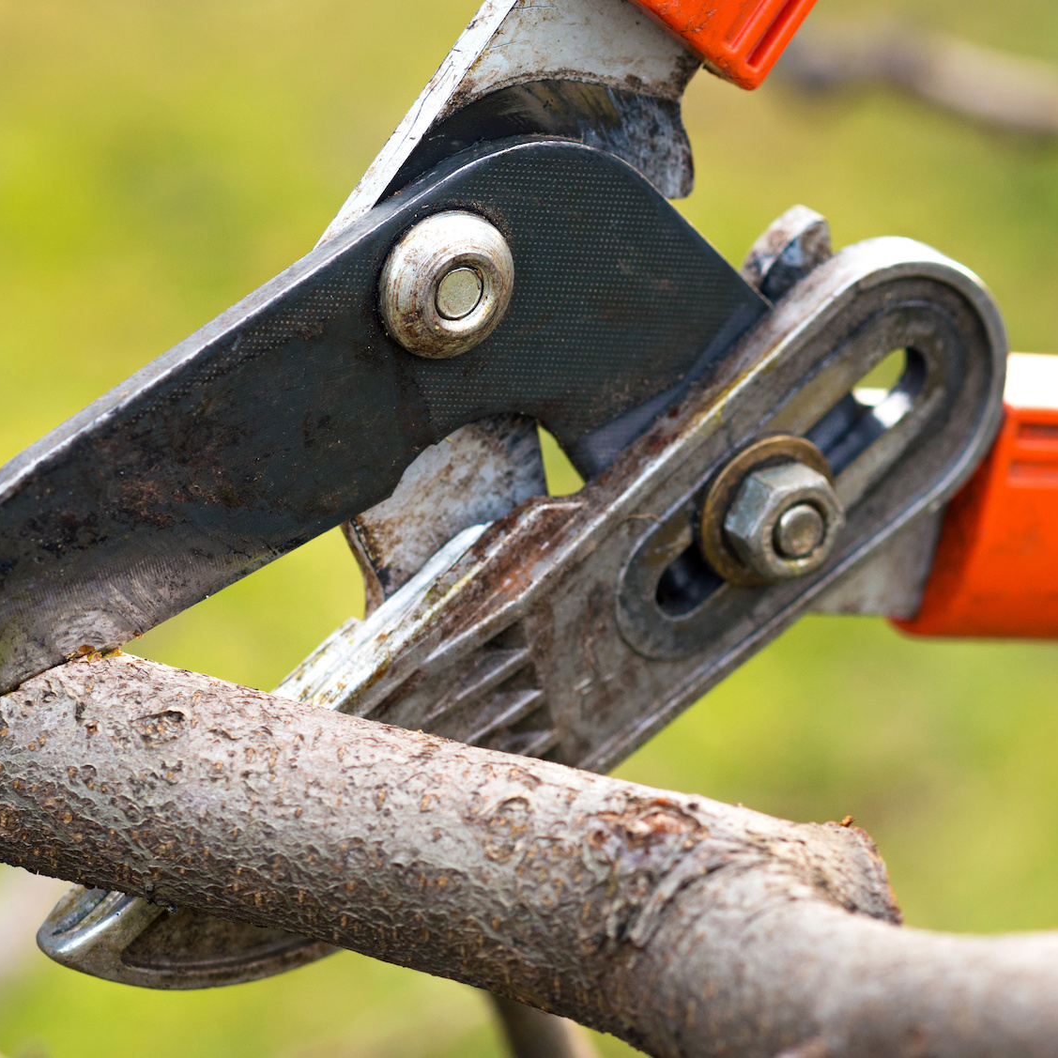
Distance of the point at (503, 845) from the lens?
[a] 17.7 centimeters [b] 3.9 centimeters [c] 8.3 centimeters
a
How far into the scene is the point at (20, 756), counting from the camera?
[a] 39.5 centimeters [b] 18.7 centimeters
b
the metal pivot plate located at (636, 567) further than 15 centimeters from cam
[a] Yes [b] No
a
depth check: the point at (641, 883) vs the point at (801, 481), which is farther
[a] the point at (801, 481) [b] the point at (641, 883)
a
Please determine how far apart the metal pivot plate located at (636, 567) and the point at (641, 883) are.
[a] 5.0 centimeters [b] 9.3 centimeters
a
